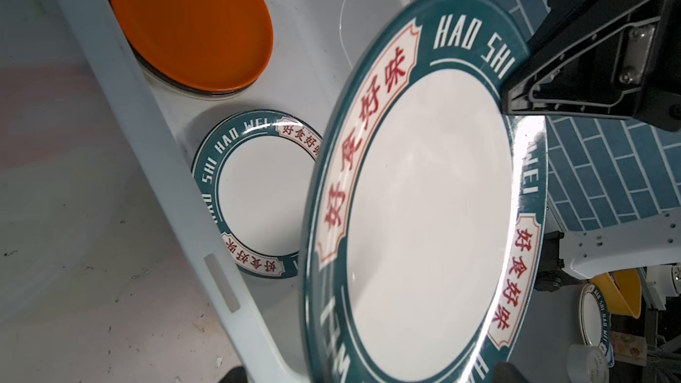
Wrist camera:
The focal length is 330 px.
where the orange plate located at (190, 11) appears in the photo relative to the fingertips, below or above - Above.
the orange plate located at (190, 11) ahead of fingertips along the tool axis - 12.9 inches.
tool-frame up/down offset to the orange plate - Up by 3.5 inches.
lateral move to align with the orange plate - Left by 7.2 inches.
